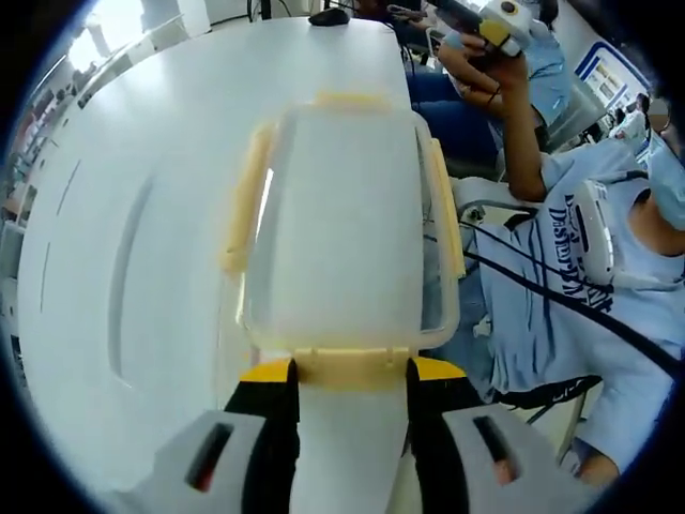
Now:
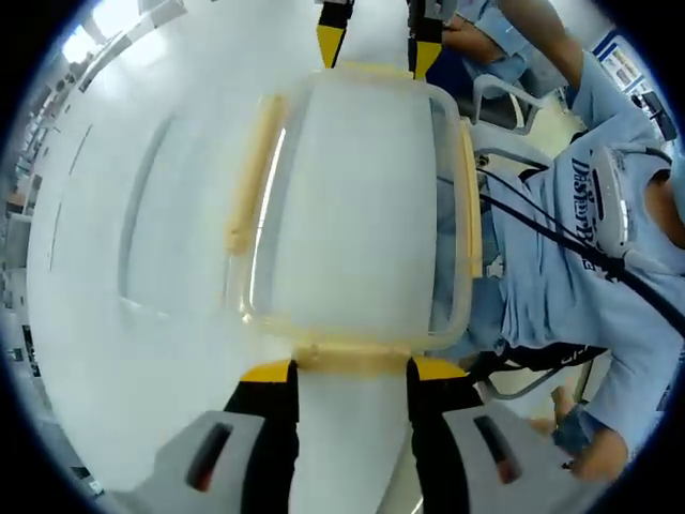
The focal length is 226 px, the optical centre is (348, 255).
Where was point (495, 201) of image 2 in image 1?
[483, 259]
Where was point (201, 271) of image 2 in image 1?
[196, 370]
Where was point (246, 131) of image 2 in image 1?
[226, 223]
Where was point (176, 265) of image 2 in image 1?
[169, 359]
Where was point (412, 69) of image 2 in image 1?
moved
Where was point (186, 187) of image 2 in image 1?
[171, 281]
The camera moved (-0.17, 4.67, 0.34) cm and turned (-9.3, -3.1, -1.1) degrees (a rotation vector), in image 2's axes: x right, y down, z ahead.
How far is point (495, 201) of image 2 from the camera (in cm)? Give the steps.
Same point in image 1: (483, 259)
Lens distortion: too large to triangulate
Estimated depth ≈ 30.1 cm
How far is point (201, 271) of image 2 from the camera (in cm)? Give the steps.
Same point in image 1: (196, 370)
Lens distortion: too large to triangulate
Estimated depth ≈ 12.8 cm
